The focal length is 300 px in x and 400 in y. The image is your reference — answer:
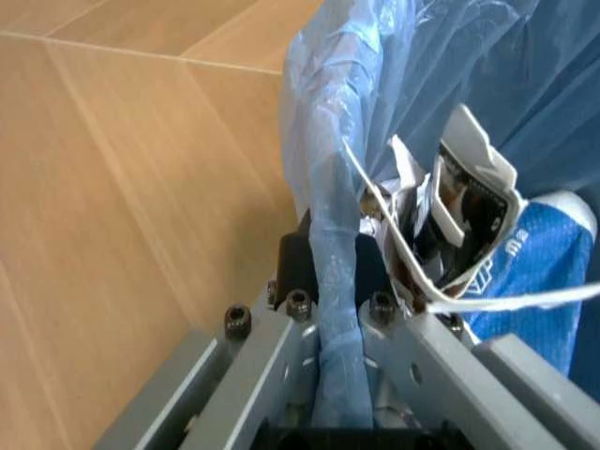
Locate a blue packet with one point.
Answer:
[534, 262]

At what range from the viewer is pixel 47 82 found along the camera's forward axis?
441mm

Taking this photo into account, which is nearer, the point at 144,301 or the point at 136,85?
the point at 144,301

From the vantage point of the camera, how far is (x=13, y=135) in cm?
41.6

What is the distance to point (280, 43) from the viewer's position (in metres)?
0.47

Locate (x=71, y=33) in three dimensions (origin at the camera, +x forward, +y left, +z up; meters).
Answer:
(0.468, 0.350, 0.226)

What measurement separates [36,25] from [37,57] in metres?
0.05

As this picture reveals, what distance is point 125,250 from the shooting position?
374 mm

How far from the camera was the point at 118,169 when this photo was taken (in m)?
0.41

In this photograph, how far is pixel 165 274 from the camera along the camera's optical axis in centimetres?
36.9

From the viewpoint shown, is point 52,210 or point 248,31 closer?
point 52,210

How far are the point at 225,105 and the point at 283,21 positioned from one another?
0.15 m

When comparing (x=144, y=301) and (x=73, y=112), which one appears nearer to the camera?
(x=144, y=301)

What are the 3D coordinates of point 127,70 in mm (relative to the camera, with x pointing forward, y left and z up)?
(451, 255, 175)

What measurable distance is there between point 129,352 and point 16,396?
0.12 m

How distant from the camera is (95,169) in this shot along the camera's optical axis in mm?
404

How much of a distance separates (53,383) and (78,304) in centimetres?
6.6

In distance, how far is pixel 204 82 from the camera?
1.475 ft
